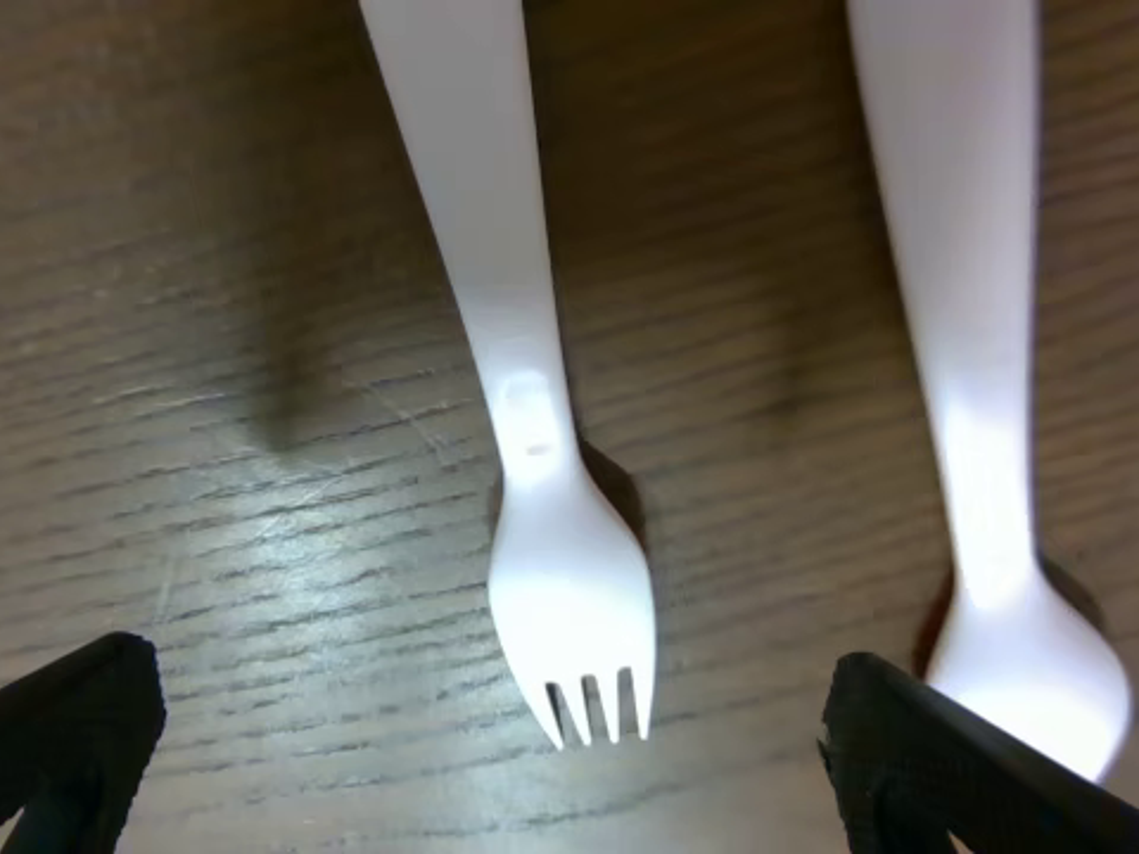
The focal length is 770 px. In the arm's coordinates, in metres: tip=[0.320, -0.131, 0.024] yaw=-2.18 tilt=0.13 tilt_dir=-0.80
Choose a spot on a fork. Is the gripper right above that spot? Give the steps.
Fork: at (570, 582)
Where the gripper would land: (481, 580)
Offset right in the picture ≈ 0.014 m
Offset up in the picture ≈ 0.001 m
Picture right, in the arm's axes = (cos(yaw), sin(yaw)) = (cos(-2.18), sin(-2.18)) = (-0.572, -0.820)
Picture up, in the arm's axes = (-sin(yaw), cos(yaw)) = (0.820, -0.572)
Move = offset right × picture right + offset up × picture up = 0.014 × (-0.572, -0.820) + 0.001 × (0.820, -0.572) = (-0.007, -0.012) m
Target = tip + move = (0.320, -0.131) + (-0.007, -0.012) = (0.313, -0.143) m
Distance to move = √((-0.007)² + (-0.012)²) = 0.014 m
Lined up (within 0.02 m)? 0.014 < 0.02, so yes
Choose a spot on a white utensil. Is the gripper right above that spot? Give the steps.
White utensil: at (1023, 663)
Where the gripper would land: (481, 580)
Offset right in the picture ≈ 0.093 m
Offset up in the picture ≈ -0.016 m
Picture right, in the arm's axes = (cos(yaw), sin(yaw)) = (cos(-2.18), sin(-2.18)) = (-0.572, -0.820)
Picture up, in the arm's axes = (-sin(yaw), cos(yaw)) = (0.820, -0.572)
Move = offset right × picture right + offset up × picture up = 0.093 × (-0.572, -0.820) + (-0.016) × (0.820, -0.572) = (-0.066, -0.067) m
Target = tip + move = (0.320, -0.131) + (-0.066, -0.067) = (0.254, -0.198) m
Distance to move = √((-0.066)² + (-0.067)²) = 0.094 m
Lined up (within 0.02 m)? 0.094 ≥ 0.02, so no
